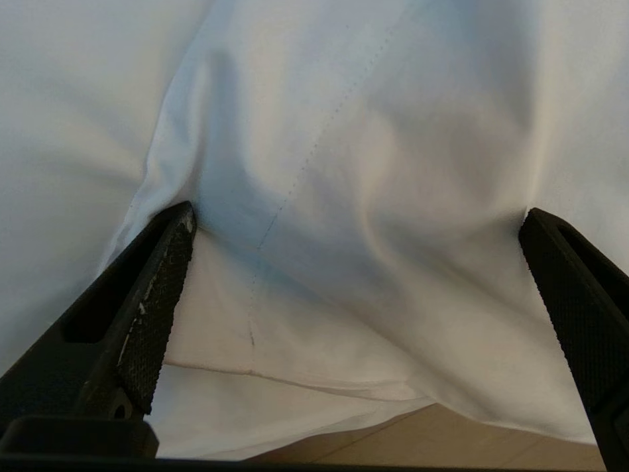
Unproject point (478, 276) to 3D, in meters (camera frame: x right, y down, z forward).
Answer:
(0.052, 0.013, 0.137)

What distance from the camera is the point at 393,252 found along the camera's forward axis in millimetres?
134

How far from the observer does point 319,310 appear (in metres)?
0.144

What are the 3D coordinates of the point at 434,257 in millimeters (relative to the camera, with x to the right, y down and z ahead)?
(38, 7, 136)

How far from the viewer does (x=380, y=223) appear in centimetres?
12.9

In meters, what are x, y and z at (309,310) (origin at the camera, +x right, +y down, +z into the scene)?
(-0.001, 0.025, 0.143)

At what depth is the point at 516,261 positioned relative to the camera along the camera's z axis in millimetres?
134

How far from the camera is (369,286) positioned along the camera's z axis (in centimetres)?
13.7

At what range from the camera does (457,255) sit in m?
0.135

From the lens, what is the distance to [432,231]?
13.0 centimetres

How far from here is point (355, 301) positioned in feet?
0.458

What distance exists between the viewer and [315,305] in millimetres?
143
